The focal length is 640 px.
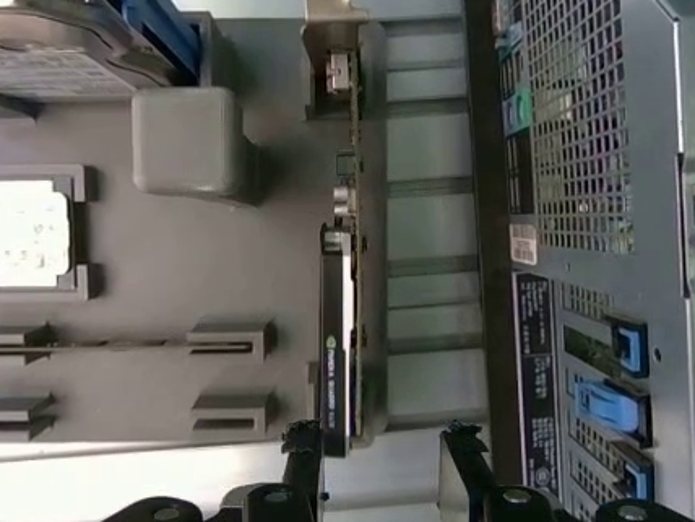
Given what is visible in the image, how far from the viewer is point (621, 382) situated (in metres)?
0.19

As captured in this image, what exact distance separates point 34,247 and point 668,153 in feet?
0.88

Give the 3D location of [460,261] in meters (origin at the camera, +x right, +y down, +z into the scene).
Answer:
(0.057, 0.000, 0.324)

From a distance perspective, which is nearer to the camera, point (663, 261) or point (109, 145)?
point (663, 261)

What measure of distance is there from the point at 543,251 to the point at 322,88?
117mm

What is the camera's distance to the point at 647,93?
0.17 metres

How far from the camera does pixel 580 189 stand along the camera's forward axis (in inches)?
8.57

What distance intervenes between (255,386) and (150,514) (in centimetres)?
22.4

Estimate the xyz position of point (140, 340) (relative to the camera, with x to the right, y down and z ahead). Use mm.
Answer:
(-103, 40, 318)

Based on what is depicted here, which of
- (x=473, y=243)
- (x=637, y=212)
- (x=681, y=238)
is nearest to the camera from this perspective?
(x=681, y=238)

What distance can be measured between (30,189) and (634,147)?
10.18 inches

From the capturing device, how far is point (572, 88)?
0.712 feet

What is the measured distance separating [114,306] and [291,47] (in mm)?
154

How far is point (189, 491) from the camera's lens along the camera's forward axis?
1.086 feet

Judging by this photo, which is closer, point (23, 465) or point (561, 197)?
point (561, 197)

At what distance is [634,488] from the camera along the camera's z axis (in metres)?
0.19

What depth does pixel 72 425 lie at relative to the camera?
319mm

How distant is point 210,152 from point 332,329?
0.10m

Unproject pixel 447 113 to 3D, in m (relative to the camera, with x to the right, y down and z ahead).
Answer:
(0.050, -0.074, 0.319)

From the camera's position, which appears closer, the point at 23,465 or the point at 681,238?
the point at 681,238

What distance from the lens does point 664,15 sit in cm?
15.5

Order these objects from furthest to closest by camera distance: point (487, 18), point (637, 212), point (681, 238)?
point (487, 18) → point (637, 212) → point (681, 238)

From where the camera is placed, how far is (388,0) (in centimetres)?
31.4
